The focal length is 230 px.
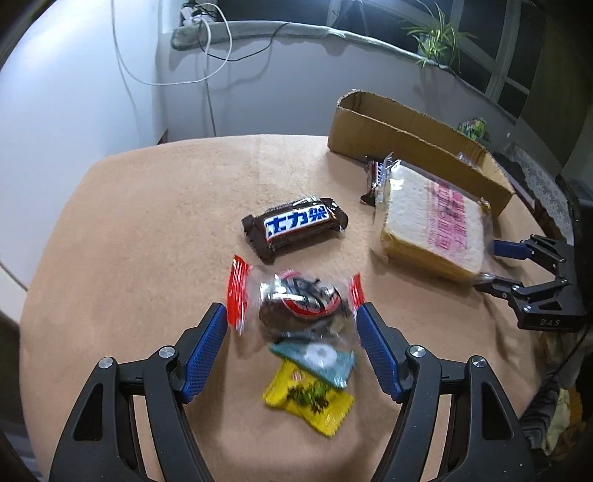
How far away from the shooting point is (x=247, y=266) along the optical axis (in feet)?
0.49

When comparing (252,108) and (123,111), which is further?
(252,108)

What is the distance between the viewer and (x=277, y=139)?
0.892 feet

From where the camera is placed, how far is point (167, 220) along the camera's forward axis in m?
0.17

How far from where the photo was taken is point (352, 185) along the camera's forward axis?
22.8 cm

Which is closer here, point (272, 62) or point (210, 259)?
point (210, 259)

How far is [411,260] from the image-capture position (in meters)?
0.16

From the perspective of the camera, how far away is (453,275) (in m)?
0.15

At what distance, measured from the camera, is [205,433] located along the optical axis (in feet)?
0.28

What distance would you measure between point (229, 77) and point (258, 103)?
123 millimetres

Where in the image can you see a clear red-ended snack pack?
(297,297)

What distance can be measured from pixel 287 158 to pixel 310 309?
0.621 ft

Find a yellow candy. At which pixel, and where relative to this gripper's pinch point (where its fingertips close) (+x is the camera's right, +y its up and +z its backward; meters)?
[311, 400], offset (0.010, -0.044, 0.034)

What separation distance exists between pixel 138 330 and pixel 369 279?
0.539 ft

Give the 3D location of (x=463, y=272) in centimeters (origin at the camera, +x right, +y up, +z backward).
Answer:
(13.4, -2.0, -14.2)

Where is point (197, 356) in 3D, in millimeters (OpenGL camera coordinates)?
(-36, -42, -74)

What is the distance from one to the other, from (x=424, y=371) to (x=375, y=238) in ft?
0.39

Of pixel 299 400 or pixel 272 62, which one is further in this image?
pixel 272 62

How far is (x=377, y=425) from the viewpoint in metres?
0.10

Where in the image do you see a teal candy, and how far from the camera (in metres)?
(319,358), 0.113 metres
